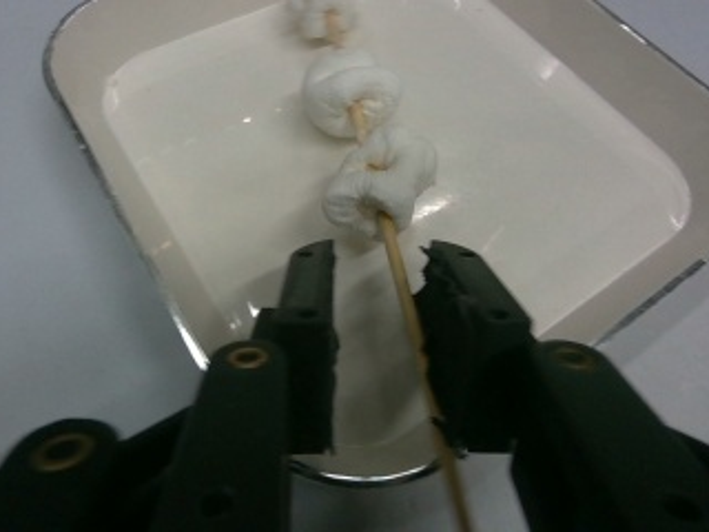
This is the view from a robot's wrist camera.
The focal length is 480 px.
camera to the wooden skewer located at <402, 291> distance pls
3.8 inches

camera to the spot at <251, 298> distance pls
4.6 inches

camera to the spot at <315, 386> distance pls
2.8 inches

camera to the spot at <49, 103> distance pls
5.5 inches

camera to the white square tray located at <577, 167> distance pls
5.6 inches

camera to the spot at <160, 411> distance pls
4.1 inches

